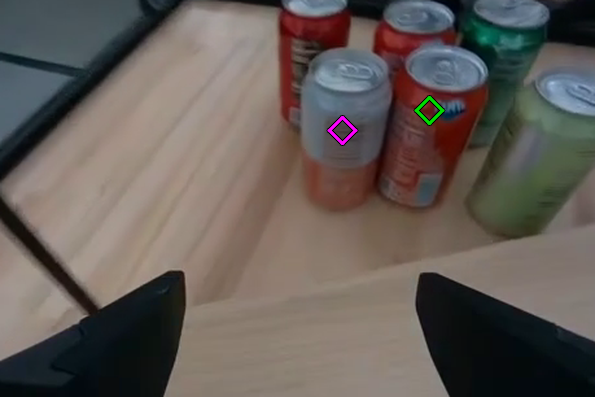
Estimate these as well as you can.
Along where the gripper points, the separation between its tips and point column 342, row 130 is 207 mm.
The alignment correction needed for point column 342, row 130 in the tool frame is 43 mm right and 14 mm up.
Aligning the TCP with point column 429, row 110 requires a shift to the right.
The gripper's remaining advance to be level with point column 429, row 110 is 198 mm.
